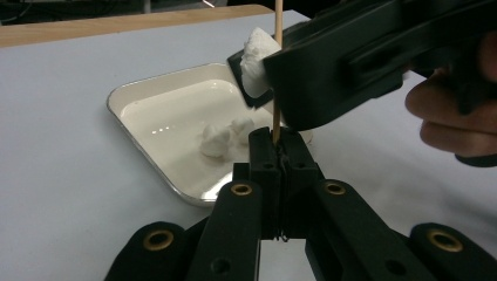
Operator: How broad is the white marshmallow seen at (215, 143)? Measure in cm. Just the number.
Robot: 2.1
